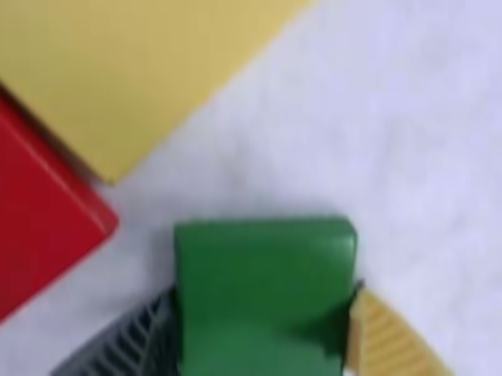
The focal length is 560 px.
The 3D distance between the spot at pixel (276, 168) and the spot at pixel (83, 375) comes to 5.4 centimetres.
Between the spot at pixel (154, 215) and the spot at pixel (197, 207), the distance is 0.9 centimetres.
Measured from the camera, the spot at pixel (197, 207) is 11.7 centimetres away.
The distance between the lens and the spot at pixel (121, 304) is 12.3 centimetres.
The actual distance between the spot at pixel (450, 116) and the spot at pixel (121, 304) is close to 8.0 centimetres.
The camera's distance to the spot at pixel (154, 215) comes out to 11.8 centimetres.
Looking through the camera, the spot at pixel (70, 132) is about 10.1 centimetres away.
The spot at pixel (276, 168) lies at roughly 11.5 centimetres from the camera.
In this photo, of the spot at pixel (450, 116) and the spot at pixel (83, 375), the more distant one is the spot at pixel (450, 116).
